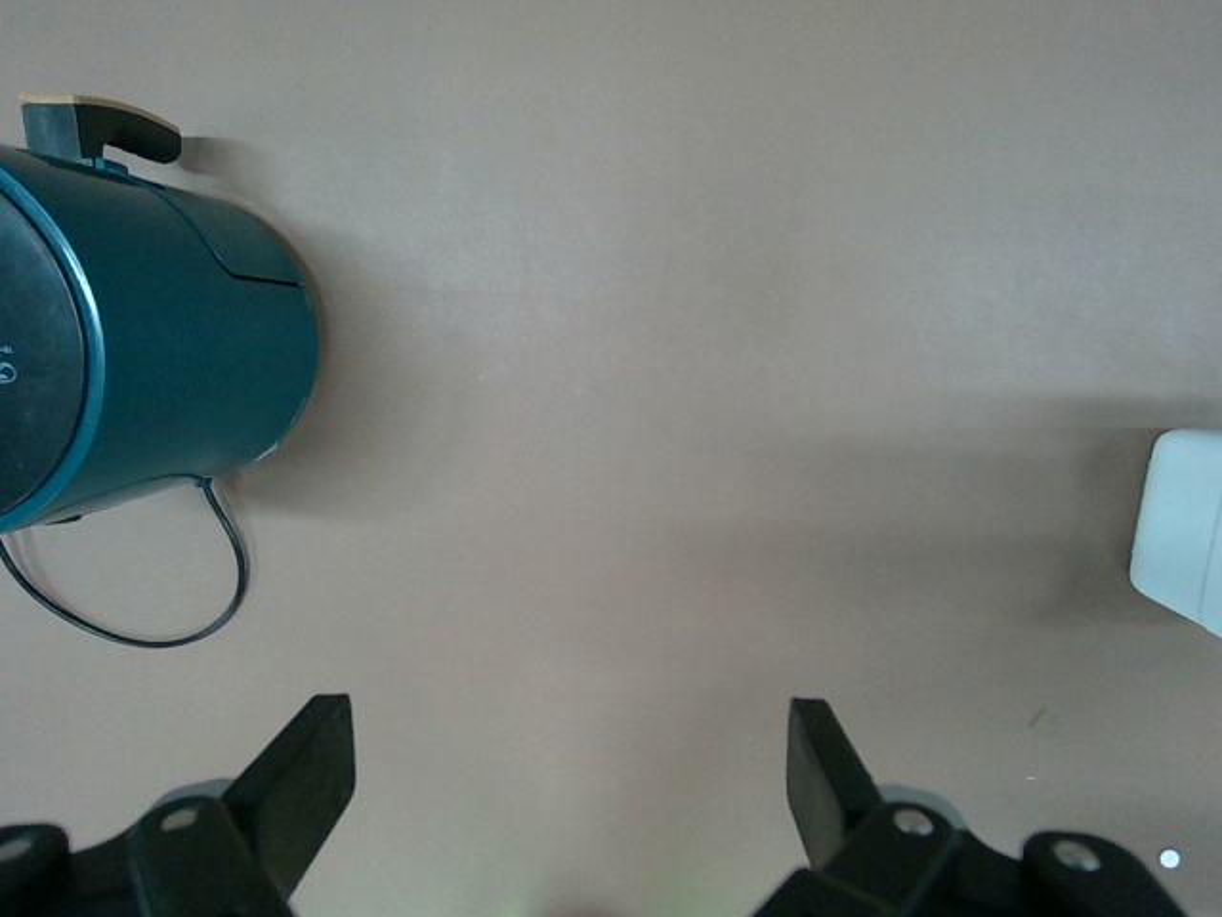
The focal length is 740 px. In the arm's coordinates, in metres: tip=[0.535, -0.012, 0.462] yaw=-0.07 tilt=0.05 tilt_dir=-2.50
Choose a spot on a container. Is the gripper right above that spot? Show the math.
Container: pixel (155, 335)
Where the gripper would land: (625, 473)
Offset right in the picture ≈ -0.253 m
Offset up in the picture ≈ 0.110 m
Picture right, in the arm's axes = (cos(yaw), sin(yaw)) = (cos(-0.07), sin(-0.07)) = (0.998, -0.070)
Picture up, in the arm's axes = (-sin(yaw), cos(yaw)) = (0.070, 0.998)
Move = offset right × picture right + offset up × picture up = -0.253 × (0.998, -0.070) + 0.110 × (0.070, 0.998) = (-0.245, 0.127) m
Target = tip + move = (0.535, -0.012) + (-0.245, 0.127) = (0.290, 0.115) m
Length of the move = √((-0.245)² + 0.127²) = 0.276 m
Lined up (within 0.02 m)? 0.276 ≥ 0.02, so no
